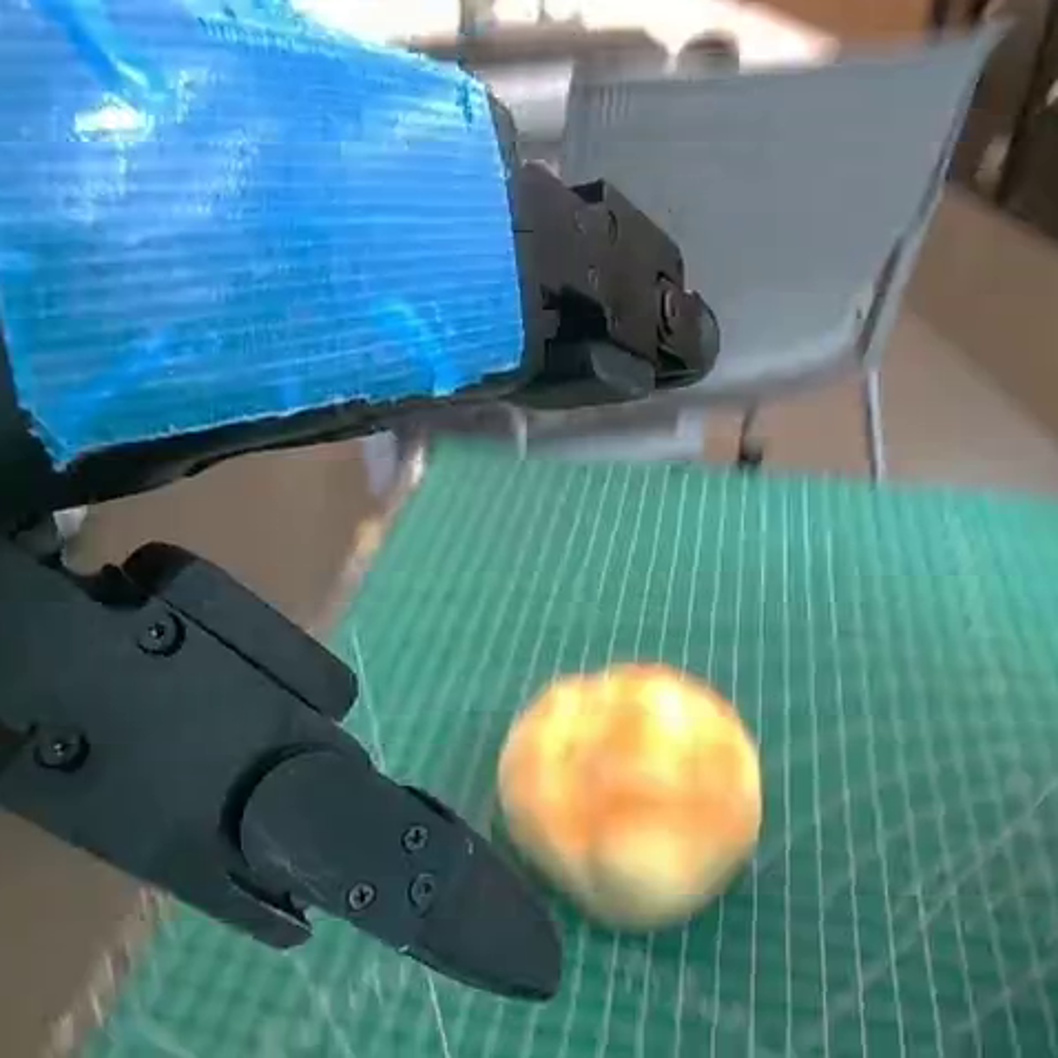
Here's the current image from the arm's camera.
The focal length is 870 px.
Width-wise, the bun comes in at 84mm.
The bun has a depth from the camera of 234mm.
